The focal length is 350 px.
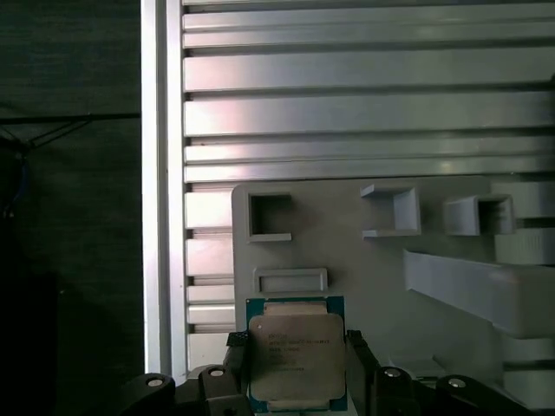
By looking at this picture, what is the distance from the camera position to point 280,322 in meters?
0.15

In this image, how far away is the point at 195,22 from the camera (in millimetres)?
304

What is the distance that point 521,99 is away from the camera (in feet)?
0.97

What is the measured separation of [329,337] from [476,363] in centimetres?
20.2

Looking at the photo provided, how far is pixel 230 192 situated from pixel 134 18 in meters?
1.20

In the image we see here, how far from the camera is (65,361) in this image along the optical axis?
1109mm

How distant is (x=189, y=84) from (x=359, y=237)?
0.647 feet

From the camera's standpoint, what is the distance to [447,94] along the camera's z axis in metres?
0.30

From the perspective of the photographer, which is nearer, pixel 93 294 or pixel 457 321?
pixel 457 321

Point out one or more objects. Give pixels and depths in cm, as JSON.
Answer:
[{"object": "cpu", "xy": [297, 354], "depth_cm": 15.2}]

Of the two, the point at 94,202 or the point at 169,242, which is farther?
the point at 94,202

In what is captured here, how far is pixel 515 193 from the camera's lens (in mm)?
293

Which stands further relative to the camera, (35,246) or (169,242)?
(35,246)

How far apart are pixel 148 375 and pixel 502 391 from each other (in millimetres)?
293

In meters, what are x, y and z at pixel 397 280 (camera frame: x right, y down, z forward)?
(0.101, 0.057, 0.284)

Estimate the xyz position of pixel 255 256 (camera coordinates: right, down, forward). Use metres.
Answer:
(-0.017, 0.037, 0.286)

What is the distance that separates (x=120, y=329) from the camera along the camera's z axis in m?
1.11

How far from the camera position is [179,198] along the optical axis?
0.29 m
